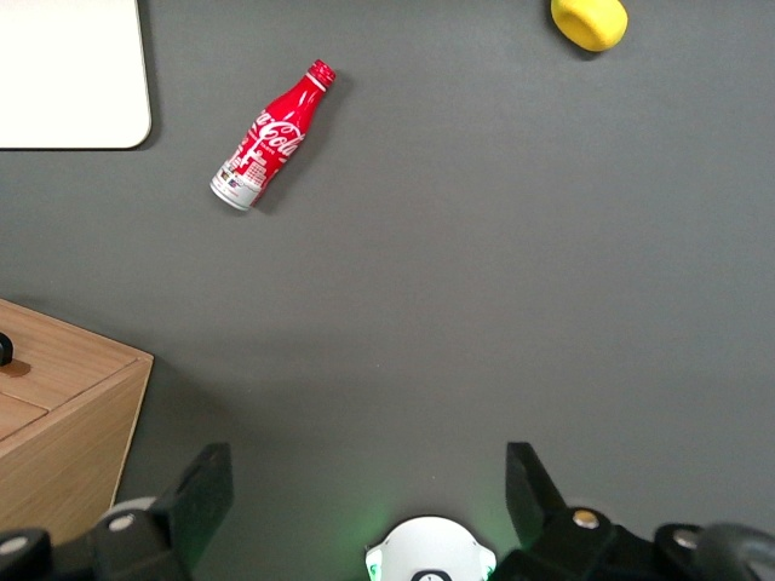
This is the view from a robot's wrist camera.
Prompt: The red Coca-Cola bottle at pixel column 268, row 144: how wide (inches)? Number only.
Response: 2.0

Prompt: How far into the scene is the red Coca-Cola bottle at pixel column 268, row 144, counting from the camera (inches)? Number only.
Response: 19.8

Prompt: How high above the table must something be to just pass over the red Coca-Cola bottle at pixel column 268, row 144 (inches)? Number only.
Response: 2.2

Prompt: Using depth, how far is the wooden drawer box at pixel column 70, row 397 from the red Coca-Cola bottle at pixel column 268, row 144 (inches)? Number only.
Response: 13.3

